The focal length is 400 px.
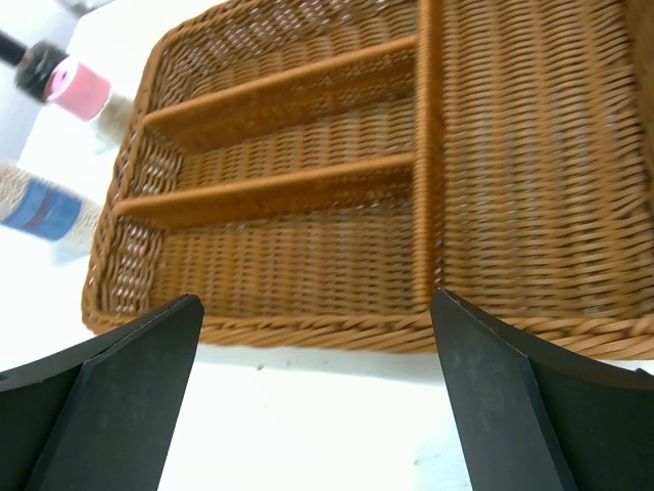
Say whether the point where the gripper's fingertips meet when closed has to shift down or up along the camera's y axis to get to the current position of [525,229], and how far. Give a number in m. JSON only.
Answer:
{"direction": "up", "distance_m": 0.030}

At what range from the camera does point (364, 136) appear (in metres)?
0.303

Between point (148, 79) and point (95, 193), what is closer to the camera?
point (148, 79)

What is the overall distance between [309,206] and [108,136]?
0.823ft

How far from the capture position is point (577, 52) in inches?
9.61

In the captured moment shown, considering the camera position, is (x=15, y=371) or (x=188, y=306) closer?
(x=15, y=371)

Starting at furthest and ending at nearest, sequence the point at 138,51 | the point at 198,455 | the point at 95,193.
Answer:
the point at 138,51 → the point at 95,193 → the point at 198,455

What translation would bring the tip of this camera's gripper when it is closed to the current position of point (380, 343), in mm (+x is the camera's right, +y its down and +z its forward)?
(30, 26, 45)

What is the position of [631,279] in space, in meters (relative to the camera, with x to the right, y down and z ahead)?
(0.150, 0.015, 0.197)

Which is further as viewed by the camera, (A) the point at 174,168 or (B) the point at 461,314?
(A) the point at 174,168

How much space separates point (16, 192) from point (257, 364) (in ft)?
0.890

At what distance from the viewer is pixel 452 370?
0.408ft

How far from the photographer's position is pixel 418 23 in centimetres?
24.2

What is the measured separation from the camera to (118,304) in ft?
1.055

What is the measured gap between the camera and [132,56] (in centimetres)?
53.8

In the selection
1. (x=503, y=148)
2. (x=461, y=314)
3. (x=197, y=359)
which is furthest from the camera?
(x=197, y=359)

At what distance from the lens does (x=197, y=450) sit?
293 millimetres

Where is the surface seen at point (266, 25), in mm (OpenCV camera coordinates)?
(-56, -201, 359)

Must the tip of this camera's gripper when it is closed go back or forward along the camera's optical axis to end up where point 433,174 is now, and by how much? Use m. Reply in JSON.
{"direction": "forward", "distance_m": 0.074}

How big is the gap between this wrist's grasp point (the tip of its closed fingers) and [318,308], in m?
0.129

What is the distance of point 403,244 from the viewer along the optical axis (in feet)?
0.861

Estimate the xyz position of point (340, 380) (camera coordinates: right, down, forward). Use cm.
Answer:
(0.8, 8.5, 26.0)

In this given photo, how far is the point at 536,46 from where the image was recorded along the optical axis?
258 mm

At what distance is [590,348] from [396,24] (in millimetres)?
280

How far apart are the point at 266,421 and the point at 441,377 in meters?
0.125

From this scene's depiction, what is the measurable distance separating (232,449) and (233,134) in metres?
0.255

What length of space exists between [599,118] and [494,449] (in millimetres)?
214
